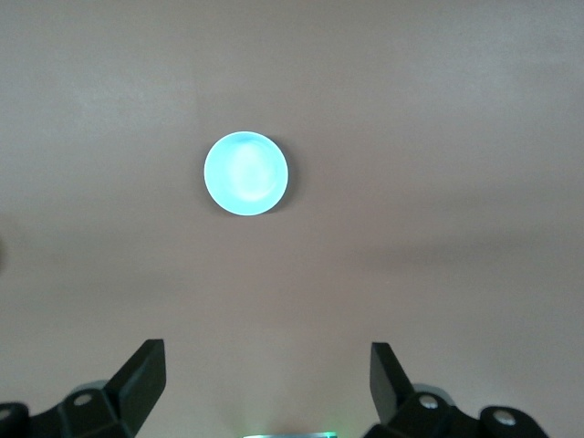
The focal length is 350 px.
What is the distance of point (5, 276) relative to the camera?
1.939 ft

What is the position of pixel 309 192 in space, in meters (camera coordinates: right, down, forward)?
(0.024, -0.043, 0.551)

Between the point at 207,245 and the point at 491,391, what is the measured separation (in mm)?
574

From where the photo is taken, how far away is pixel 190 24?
1.615 ft

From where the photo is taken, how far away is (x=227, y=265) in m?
0.583

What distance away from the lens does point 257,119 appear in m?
0.524

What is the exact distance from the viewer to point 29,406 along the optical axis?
2.143 feet

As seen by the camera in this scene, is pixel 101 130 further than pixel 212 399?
No

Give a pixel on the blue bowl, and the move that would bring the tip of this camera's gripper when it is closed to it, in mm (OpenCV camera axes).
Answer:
(245,174), offset (-64, -130, 381)

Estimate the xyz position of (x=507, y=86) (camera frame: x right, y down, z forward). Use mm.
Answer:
(310, -195, 508)

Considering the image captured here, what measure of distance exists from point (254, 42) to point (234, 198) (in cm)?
22.7

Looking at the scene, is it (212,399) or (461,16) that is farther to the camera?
(212,399)

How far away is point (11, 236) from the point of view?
573mm

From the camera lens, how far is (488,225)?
561 mm

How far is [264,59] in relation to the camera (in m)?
0.503

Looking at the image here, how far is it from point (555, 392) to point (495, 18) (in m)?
0.645

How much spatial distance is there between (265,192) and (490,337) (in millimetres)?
463

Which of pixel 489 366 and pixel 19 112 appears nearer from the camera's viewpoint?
pixel 19 112
